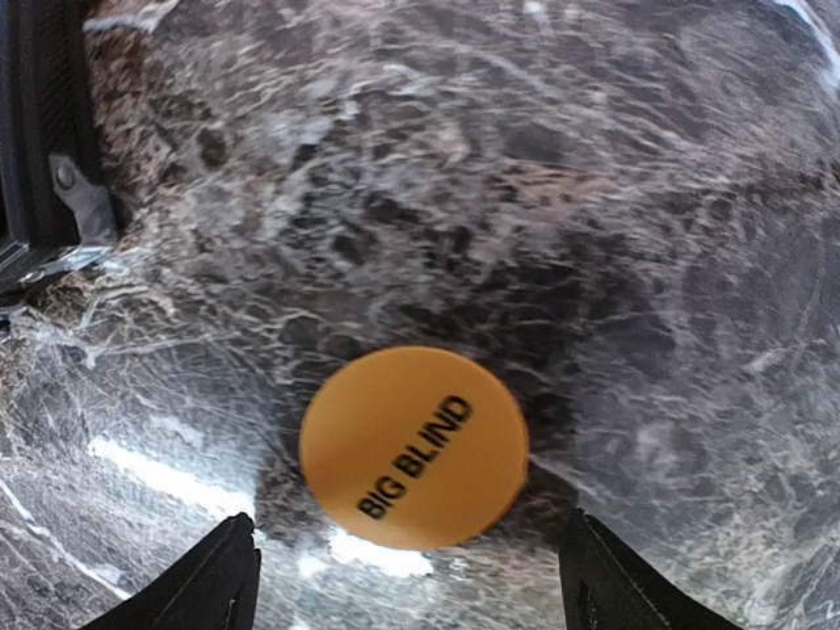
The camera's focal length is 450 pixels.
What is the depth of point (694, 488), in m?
0.095
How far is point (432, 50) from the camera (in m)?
0.085
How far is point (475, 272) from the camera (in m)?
0.091
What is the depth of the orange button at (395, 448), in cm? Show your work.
Physical span ≈ 4.9 cm
Endpoints: (301, 448), (528, 448)
Apparent span = 528 − 301 = 227 px
Distance = focal length × physical span / apparent span = 450 × 4.9 / 227 = 9.7 cm
